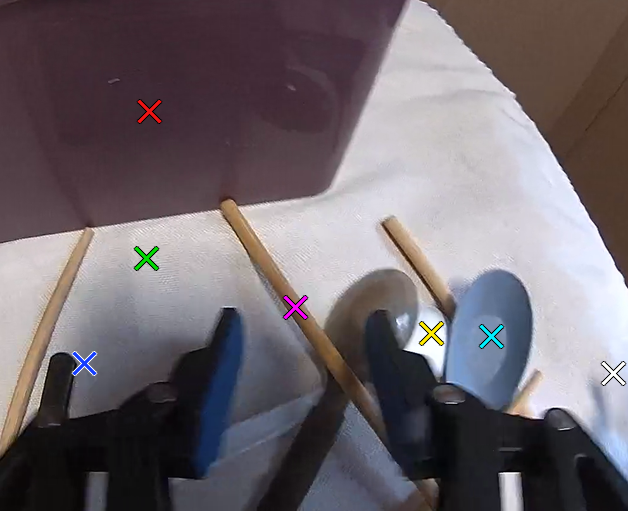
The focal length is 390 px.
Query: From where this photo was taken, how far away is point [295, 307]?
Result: 14.2 cm
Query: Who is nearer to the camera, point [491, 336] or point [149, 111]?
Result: point [149, 111]
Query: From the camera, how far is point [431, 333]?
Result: 14.6 cm
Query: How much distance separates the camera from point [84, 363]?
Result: 11.9 cm
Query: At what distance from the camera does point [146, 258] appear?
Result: 14.3 cm
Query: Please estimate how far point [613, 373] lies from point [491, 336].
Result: 8.2 cm
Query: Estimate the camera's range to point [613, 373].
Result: 14.5 cm
